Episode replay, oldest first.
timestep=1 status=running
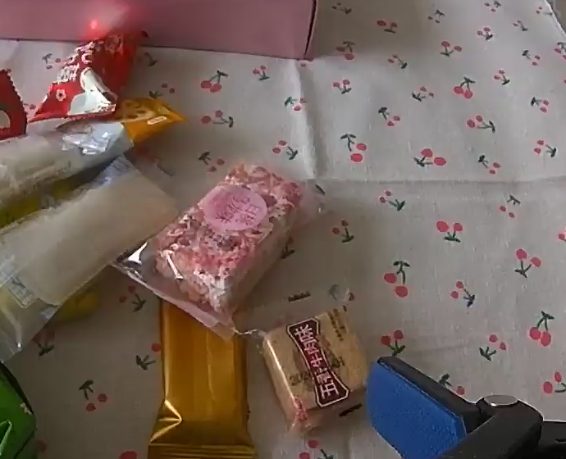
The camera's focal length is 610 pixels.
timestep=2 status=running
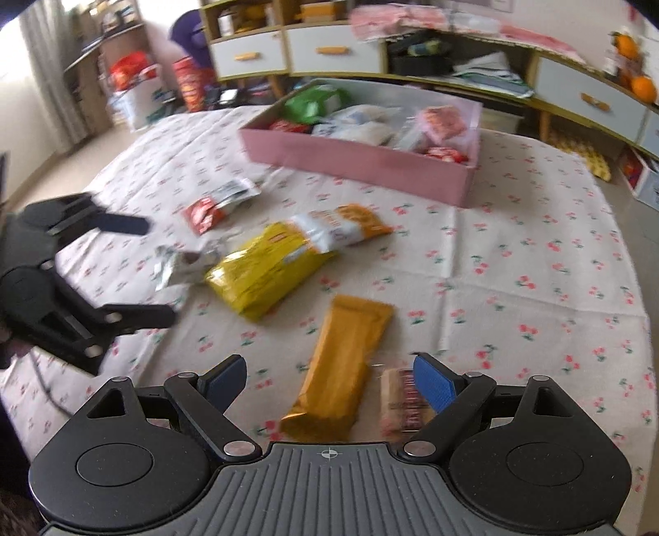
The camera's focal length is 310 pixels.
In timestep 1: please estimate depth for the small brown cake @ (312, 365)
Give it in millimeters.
231

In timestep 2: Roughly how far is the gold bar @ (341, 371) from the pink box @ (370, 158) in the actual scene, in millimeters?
195

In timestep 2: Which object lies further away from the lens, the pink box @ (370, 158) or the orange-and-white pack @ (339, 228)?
pink box

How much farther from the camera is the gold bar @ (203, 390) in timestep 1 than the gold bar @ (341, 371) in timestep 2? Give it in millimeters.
56

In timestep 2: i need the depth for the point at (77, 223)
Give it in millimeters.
171

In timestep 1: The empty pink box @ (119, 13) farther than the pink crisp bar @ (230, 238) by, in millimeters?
81

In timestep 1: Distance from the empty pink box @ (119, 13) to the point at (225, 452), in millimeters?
244

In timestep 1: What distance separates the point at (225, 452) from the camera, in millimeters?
222

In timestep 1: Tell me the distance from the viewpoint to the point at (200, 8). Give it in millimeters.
323

